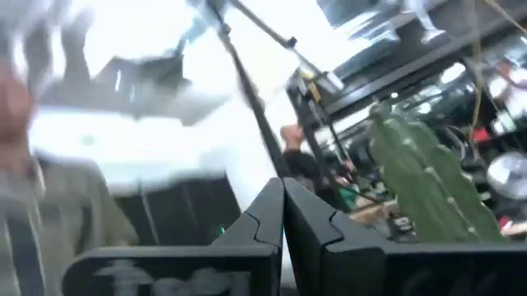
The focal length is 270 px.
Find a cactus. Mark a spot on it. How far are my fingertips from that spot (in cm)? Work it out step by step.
Where the fingertips would meet: at (287, 191), depth ≈ 10.9 cm
Cactus: at (450, 217), depth ≈ 24.5 cm
Forward = object depth - fingertip depth = 24.5 - 10.9 = 13.6 cm
Right of the fingertips ≈ 16.4 cm
Down from the fingertips ≈ 4.8 cm
Total distance = √(forward² + right² + down²) = √(13.6² + 16.4² + 4.8²) = 21.8 cm
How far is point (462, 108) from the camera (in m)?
3.658
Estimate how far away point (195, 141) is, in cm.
345.5
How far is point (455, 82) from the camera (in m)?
3.718
